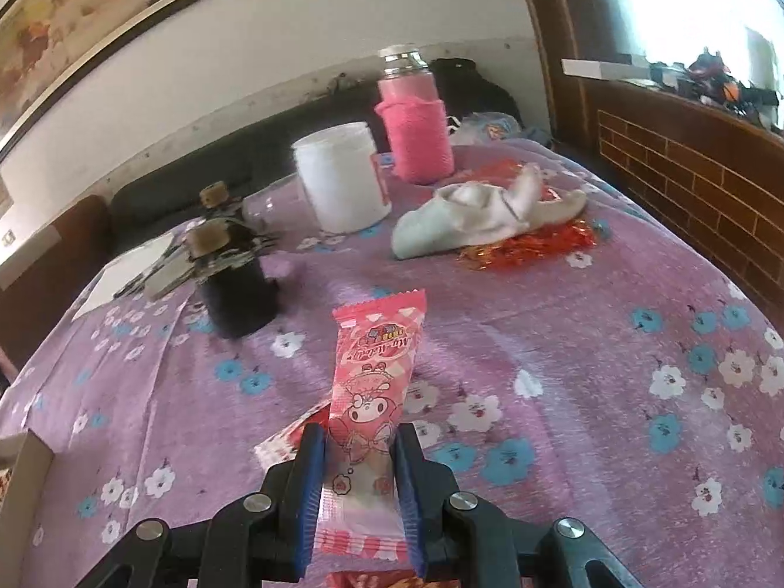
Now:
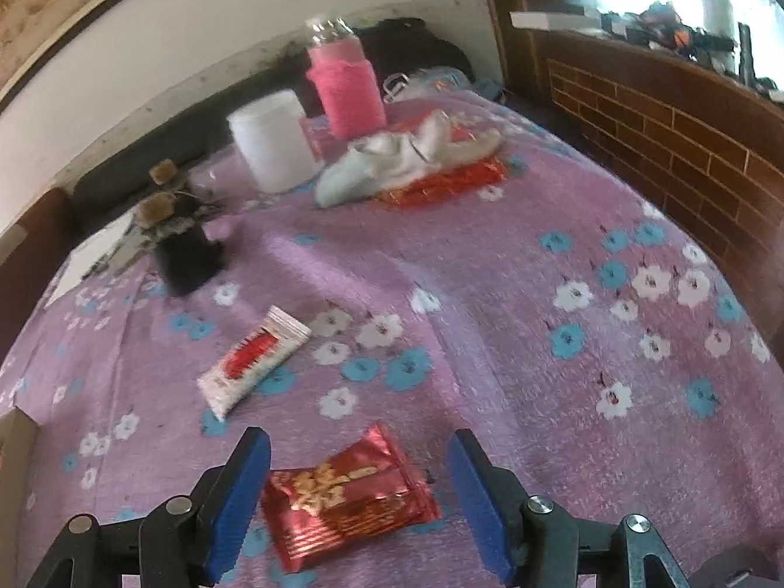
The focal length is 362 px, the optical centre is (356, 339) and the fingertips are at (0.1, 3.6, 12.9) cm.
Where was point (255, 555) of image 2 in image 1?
out of view
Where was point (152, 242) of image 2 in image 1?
[201, 272]
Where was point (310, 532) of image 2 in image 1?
out of view
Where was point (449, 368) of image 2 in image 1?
[557, 464]
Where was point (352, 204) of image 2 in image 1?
[432, 258]
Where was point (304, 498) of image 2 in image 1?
out of view
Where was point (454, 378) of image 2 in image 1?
[562, 475]
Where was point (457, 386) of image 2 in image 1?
[565, 484]
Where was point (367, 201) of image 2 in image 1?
[449, 257]
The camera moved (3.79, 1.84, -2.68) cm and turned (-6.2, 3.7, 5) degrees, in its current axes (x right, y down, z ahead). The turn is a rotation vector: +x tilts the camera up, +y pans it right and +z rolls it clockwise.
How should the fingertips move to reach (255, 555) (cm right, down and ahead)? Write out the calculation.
In image 1: out of view, so can't triangulate
Depth ≈ 14.5 cm
Right of the camera ≈ -4.8 cm
Down from the camera ≈ 10.3 cm
From the fingertips = (right, down, depth) - fingertips = (-4.8, 10.3, 14.5) - (0.1, 3.6, 12.9) = (-4.9, 6.7, 1.6) cm
Would closing now pinch that exact spot? no
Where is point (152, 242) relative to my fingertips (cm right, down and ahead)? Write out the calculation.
In image 1: (201, 272)
Lens distortion: too large to triangulate
Depth ≈ 27.4 cm
Right of the camera ≈ -18.0 cm
Down from the camera ≈ -8.5 cm
From the fingertips = (right, down, depth) - fingertips = (-18.0, -8.5, 27.4) - (0.1, 3.6, 12.9) = (-18.1, -12.1, 14.5) cm
Would closing now pinch that exact spot? no
